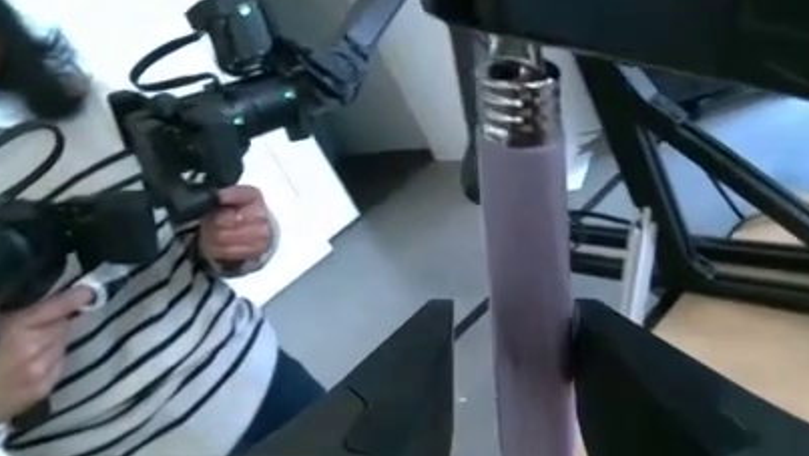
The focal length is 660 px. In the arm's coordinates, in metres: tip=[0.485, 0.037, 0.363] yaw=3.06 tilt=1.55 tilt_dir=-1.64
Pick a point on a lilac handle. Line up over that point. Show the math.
Lilac handle: at (528, 314)
Where the gripper would land: below the picture
Gap right in the picture: about 0.005 m
Gap up in the picture: about -0.012 m (measured parallel to the ground, though from here the point appears above the landing spot)
Picture right, in the arm's axes = (cos(yaw), sin(yaw)) = (cos(3.06), sin(3.06)) = (-0.997, 0.082)
Picture up, in the arm's axes = (-sin(yaw), cos(yaw)) = (-0.082, -0.997)
Move = gap right * picture right + gap up * picture up = 0.005 * (-0.997, 0.082) + (-0.012) * (-0.082, -0.997) = (-0.004, 0.012) m
Target = tip + move = (0.485, 0.037) + (-0.004, 0.012) = (0.481, 0.049) m
Length of the move = sqrt((-0.004)^2 + 0.012^2) = 0.013 m
Lined up before moving (within 0.02 m)? 0.013 < 0.02, so yes
